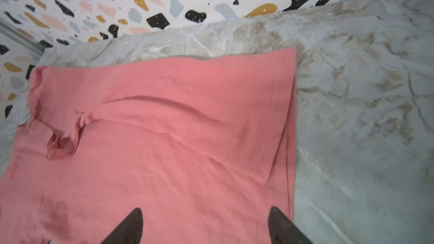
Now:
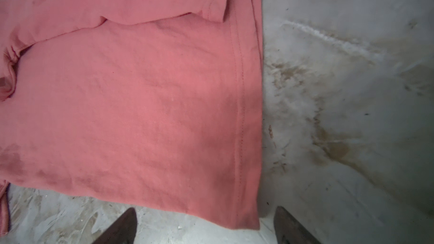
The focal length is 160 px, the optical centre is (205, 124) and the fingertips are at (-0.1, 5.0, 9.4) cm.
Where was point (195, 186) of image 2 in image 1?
out of view
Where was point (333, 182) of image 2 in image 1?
out of view
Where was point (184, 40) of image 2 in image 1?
[230, 181]
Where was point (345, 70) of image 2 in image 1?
out of view
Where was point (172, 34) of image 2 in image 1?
[221, 171]
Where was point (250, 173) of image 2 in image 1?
out of view
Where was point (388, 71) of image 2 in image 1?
out of view
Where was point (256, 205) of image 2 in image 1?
out of view
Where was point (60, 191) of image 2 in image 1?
out of view
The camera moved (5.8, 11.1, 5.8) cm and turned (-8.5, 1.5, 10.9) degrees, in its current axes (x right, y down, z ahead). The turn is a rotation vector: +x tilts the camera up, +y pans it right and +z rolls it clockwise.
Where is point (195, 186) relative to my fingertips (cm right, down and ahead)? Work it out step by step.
Same point in image 1: out of view, so can't triangulate
Depth ≈ 13.8 cm
Right of the camera ≈ -0.9 cm
Down from the camera ≈ 5.1 cm
From the fingertips = (right, down, depth) − fingertips = (-0.9, 5.1, 13.8) − (-0.1, 5.0, 9.4) = (-0.8, 0.1, 4.4) cm
Between the fingers? no
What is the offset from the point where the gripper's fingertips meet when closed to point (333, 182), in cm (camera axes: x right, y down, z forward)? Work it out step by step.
Same point in image 1: out of view, so can't triangulate
Depth ≈ 10.5 cm
Right of the camera ≈ 8.4 cm
Down from the camera ≈ 3.6 cm
From the fingertips = (right, down, depth) − fingertips = (8.4, 3.6, 10.5) − (-0.1, 5.0, 9.4) = (8.5, -1.4, 1.1) cm
Between the fingers? no
